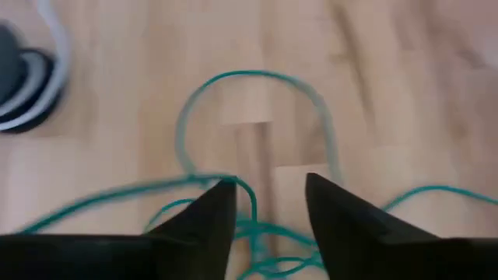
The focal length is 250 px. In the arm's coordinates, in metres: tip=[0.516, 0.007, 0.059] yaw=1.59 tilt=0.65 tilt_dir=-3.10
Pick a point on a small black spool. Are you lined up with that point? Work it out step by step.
Small black spool: at (18, 58)
Spot straight below the gripper: (268, 197)
Error right in the picture: about -0.150 m
Error up in the picture: about 0.078 m
Picture right, in the arm's axes = (cos(yaw), sin(yaw)) = (cos(1.59), sin(1.59)) = (-0.019, 1.000)
Picture up, in the arm's axes = (-sin(yaw), cos(yaw)) = (-1.000, -0.019)
Move = error right * picture right + error up * picture up = -0.150 * (-0.019, 1.000) + 0.078 * (-1.000, -0.019) = (-0.075, -0.151) m
Goal = tip + move = (0.516, 0.007) + (-0.075, -0.151) = (0.441, -0.144) m
Length of the move = sqrt((-0.075)^2 + (-0.151)^2) = 0.169 m
Lined up (within 0.02 m)? 0.169 >= 0.02, so no
